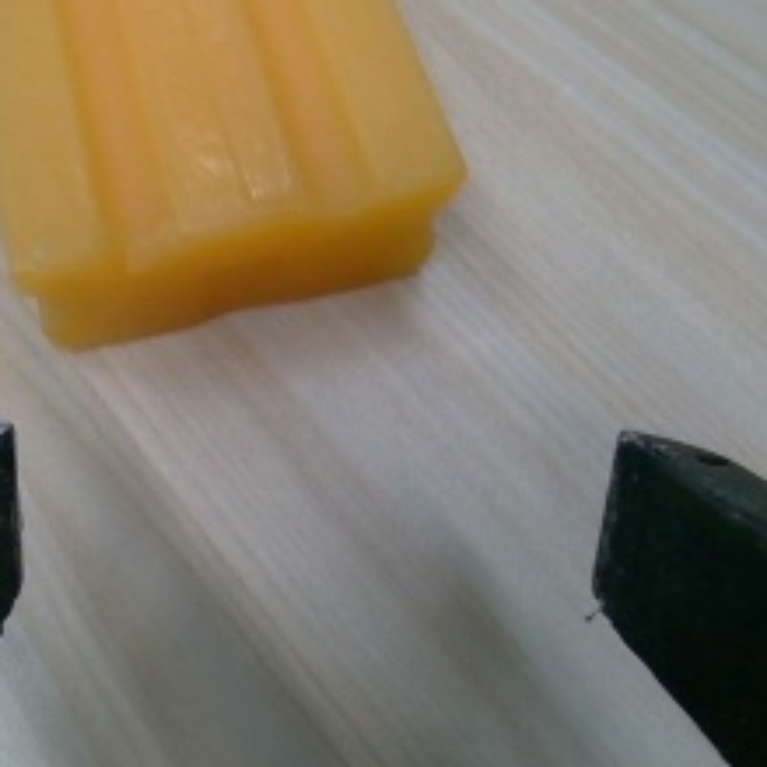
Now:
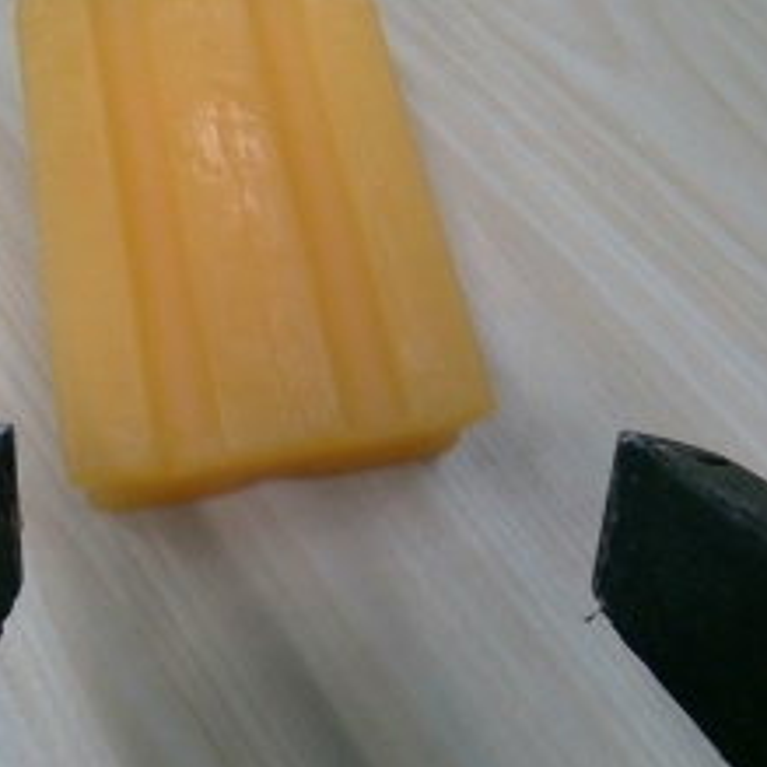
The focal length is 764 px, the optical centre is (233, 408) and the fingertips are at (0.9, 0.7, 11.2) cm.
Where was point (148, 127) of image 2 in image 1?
out of view
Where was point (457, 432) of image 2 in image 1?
[431, 221]
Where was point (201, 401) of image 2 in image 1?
[150, 190]
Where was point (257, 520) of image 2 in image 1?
[230, 351]
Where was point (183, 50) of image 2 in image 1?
out of view
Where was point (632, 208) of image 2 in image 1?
[601, 20]
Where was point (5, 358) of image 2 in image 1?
out of view
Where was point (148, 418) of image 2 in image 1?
[95, 210]
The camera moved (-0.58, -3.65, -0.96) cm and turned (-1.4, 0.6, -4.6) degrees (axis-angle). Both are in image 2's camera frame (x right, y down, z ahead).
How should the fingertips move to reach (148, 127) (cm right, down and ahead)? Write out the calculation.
Match in image 1: out of view, so can't triangulate
Estimated depth ≈ 14.1 cm
Right of the camera = (x - centre x) * depth / focal length = (148 - 233) * 14.1 / 764 = -1.6 cm
Down from the camera = (y - centre y) * depth / focal length = (127 - 408) * 14.1 / 764 = -5.2 cm
From the fingertips = (right, down, depth) - fingertips = (-1.6, -5.2, 14.1) - (0.9, 0.7, 11.2) = (-2.5, -5.9, 2.9) cm
If I closed now, would that point be between the fingertips? no
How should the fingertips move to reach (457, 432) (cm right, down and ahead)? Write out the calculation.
Match in image 1: (431, 221)
Lens distortion: small
Corrected for the turn = (431, 221) rotated by (1.4, -0.6, 4.6) degrees = (439, 218)
Parallax in y = 218 - 432 = -214 px
Pixels from centre = 218 - 408 = -190 px
Depth = (focal length * move down - pixels from centre * move ahead) / parallax = (764 * (-3.65) - (-190) * (-0.96)) / (-214) = (-2788.6 - 182.4) / (-214) = -2971 / (-214) = 13.9 cm
Right of the camera = (x - centre x) * depth / focal length = (457 - 233) * 13.9 / 764 = 4.1 cm
Down from the camera = (y - centre y) * depth / focal length = (432 - 408) * 13.9 / 764 = 0.4 cm
From the fingertips = (right, down, depth) - fingertips = (4.1, 0.4, 13.9) - (0.9, 0.7, 11.2) = (3.2, -0.3, 2.7) cm
If I closed now, would that point be between the fingertips? no
